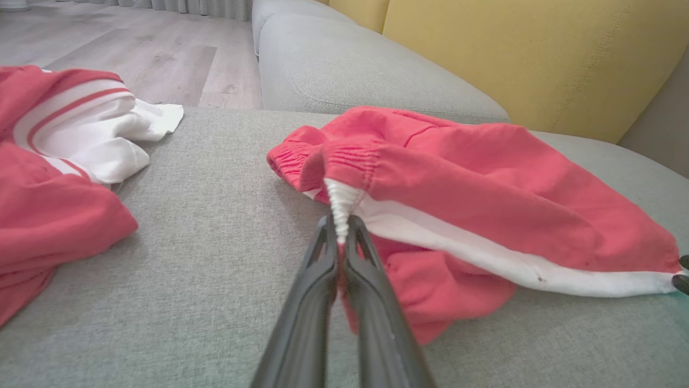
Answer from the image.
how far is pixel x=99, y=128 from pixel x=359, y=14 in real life 1888 mm
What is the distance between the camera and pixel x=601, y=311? 182 mm
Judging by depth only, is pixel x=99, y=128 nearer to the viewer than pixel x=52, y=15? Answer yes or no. yes
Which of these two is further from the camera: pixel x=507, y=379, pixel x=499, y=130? pixel x=499, y=130
